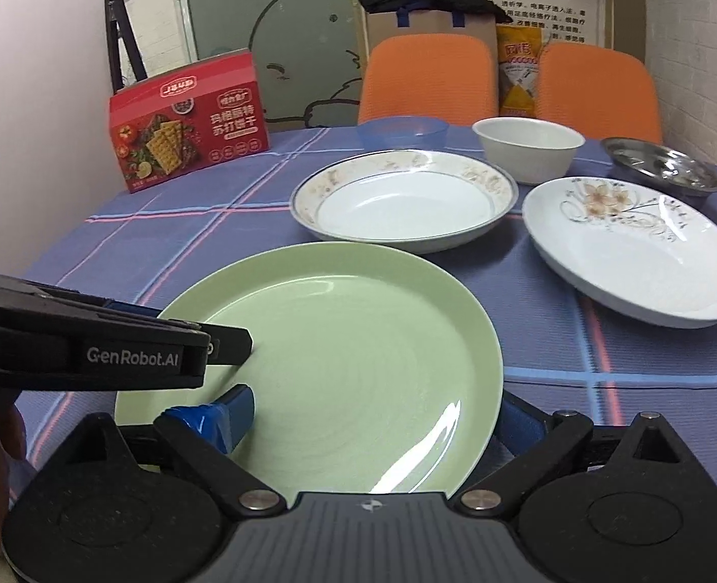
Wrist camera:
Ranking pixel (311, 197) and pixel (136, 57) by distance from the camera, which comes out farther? Pixel (136, 57)
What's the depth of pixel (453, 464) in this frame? ~4.4 inches
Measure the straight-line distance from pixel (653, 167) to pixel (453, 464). ~15.5 inches
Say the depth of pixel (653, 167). ~11.8 inches
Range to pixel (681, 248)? ~8.5 inches
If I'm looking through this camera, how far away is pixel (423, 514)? ~2.1 inches
